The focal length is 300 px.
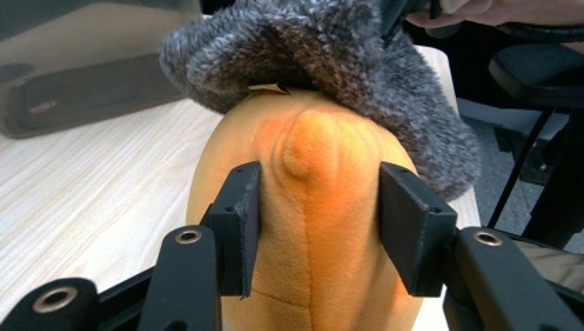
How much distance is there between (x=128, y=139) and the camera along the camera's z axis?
277 mm

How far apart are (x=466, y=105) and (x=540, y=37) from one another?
1304 mm

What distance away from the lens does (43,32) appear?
223mm

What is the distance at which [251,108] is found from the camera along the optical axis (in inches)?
4.80

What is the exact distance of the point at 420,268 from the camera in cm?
6.9

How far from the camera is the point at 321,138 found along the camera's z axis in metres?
0.086

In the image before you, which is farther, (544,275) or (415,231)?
(544,275)

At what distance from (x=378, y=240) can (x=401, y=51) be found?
0.281 ft

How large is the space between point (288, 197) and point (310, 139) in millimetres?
18

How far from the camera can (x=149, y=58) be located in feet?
0.910

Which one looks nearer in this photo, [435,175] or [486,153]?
[435,175]

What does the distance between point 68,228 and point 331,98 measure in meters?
0.209

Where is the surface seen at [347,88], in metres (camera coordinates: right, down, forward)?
(0.021, -0.029, 0.112)

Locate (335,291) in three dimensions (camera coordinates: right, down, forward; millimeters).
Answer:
(12, 34, 80)

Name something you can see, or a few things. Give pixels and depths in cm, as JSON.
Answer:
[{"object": "soft orange plush toy", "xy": [310, 207], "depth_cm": 8.3}]

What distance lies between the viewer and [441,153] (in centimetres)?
14.5

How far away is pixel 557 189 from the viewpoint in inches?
15.98

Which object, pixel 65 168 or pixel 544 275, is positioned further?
pixel 544 275
